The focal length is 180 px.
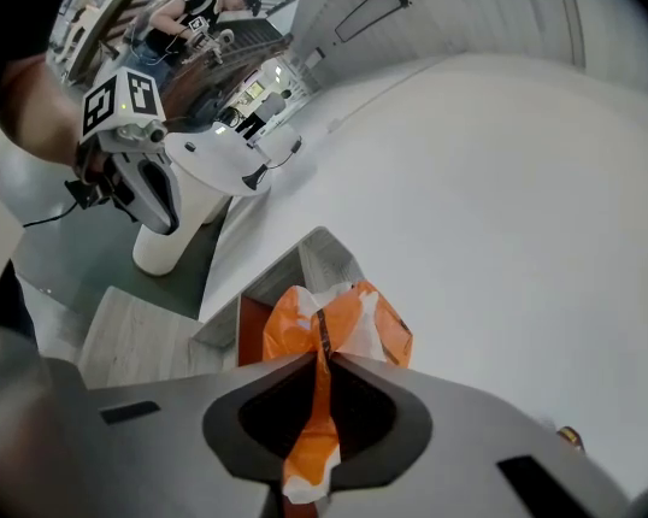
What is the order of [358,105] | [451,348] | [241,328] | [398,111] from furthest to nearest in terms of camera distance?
[358,105] → [398,111] → [241,328] → [451,348]

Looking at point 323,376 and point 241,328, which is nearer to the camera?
point 323,376

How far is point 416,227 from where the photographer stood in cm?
37.0

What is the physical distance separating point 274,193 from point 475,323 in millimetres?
1131

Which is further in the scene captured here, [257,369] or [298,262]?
[298,262]

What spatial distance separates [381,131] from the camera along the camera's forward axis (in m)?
0.685

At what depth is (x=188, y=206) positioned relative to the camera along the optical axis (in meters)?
0.739

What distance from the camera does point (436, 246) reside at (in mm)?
321

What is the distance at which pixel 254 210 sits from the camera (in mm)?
1162

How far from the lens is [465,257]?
276mm

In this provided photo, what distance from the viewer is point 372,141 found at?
67.9 cm

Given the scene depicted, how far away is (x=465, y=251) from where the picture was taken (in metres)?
0.281

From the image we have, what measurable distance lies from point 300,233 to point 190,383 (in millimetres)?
611

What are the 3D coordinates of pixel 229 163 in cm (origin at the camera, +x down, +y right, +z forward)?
(-51.5, -50.1, 84.8)

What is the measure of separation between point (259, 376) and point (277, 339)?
0.050 metres

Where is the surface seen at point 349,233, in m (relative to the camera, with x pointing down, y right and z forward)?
(-0.071, 0.070, 0.488)

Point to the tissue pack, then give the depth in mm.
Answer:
[345, 316], 121 mm

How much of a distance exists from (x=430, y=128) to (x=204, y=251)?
1.632 metres
